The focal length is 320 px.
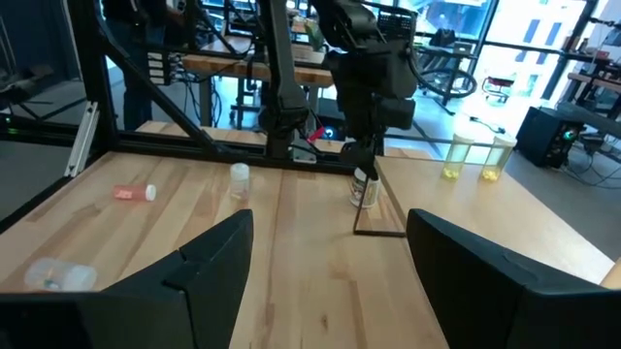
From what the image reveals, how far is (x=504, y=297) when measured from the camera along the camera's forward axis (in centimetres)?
6.6

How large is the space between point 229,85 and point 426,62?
2.719m

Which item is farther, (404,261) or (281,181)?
(281,181)

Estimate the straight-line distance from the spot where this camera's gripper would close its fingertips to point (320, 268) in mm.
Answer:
357

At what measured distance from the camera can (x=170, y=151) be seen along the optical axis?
0.670 metres

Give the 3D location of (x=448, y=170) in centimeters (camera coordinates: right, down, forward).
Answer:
(18.5, -0.2, 41.6)

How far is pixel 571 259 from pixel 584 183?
125.77 inches

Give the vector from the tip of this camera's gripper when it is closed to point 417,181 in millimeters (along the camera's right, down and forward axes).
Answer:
(127, -5, 290)

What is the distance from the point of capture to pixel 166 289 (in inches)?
2.25

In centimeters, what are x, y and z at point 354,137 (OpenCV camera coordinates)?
(7.4, -5.5, 51.0)

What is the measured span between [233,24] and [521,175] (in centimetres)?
272.2

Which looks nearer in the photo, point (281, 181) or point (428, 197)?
point (428, 197)

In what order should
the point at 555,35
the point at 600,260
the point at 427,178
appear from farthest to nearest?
the point at 555,35
the point at 427,178
the point at 600,260

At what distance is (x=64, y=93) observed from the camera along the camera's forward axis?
10.138 ft

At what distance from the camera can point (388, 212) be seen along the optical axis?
23.07 inches

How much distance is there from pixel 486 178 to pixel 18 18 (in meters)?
3.871

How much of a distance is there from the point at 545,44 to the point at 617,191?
2.613m

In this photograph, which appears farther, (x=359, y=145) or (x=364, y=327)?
(x=359, y=145)

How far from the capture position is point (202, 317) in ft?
0.214

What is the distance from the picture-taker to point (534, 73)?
4337 millimetres

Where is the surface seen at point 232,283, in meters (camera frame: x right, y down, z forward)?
(-0.020, 0.029, 0.082)

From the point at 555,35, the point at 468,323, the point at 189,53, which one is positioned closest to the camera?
the point at 468,323

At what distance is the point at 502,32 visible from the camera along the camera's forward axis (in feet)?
14.199

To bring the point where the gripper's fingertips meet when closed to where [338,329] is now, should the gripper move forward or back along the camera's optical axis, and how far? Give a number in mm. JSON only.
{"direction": "forward", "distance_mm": 256}

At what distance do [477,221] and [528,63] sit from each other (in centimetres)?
514.6

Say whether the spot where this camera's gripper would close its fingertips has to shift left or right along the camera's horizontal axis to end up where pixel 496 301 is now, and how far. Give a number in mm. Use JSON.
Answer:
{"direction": "right", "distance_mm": 30}

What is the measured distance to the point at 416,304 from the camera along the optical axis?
40.8 cm
